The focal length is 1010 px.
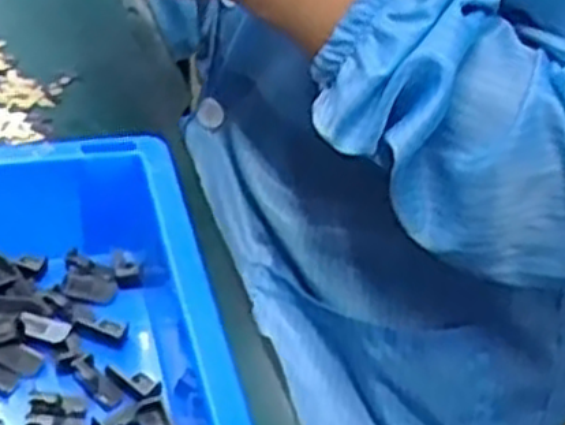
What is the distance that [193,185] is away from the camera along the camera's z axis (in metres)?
0.53

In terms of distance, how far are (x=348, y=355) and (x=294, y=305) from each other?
4.6 centimetres

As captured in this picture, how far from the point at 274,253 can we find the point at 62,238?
0.22 meters

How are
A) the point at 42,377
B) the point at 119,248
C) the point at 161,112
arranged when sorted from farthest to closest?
the point at 161,112, the point at 119,248, the point at 42,377

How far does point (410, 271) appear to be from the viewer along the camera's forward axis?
0.59 m

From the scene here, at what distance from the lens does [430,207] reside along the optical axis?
1.560ft

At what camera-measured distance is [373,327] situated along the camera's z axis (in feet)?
1.97

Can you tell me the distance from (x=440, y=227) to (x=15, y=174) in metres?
0.20

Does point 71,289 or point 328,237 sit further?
point 328,237

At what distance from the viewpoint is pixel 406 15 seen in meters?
0.45

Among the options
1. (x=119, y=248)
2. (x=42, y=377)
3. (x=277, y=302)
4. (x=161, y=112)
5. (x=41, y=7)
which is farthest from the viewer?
(x=41, y=7)

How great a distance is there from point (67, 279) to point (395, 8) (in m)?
0.19

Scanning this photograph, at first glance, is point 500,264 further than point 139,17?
No

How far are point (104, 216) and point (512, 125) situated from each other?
0.18 m

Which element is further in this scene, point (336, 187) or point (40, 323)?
point (336, 187)

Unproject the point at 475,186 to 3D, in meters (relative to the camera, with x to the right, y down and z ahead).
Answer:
(0.086, -0.012, 0.461)

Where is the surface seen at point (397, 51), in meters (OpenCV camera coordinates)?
(0.050, -0.070, 0.440)

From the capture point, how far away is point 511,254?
0.47m

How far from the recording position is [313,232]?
0.61 meters

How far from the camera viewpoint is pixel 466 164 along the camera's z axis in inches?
18.11

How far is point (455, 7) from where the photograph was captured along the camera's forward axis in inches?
16.92

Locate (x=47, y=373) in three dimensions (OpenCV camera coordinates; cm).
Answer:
(-9.1, 6.2, 38.6)

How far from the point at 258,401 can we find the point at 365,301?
0.638 ft
